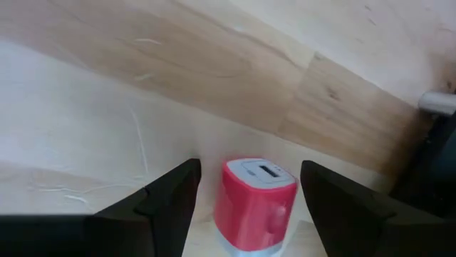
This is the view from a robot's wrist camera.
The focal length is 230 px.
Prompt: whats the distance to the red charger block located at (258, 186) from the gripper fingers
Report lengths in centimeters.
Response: Estimated at 2.3 centimeters.

